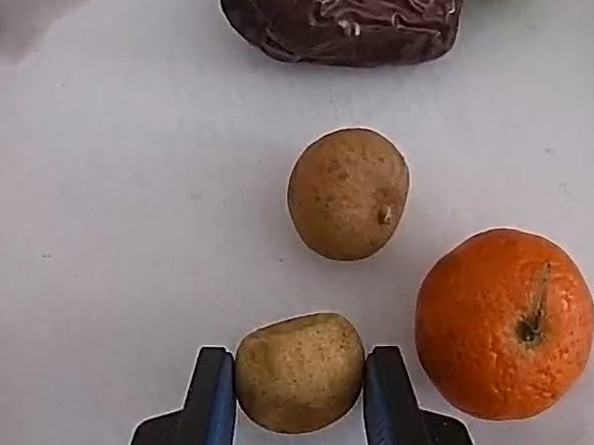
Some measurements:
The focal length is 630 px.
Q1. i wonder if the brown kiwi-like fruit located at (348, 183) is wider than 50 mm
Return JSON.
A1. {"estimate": false}

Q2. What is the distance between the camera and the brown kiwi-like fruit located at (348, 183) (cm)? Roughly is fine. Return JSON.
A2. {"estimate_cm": 12}

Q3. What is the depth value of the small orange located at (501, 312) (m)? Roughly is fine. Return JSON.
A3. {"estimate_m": 0.10}

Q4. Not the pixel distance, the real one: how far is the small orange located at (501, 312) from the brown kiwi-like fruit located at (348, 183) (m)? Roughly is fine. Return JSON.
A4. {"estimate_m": 0.04}

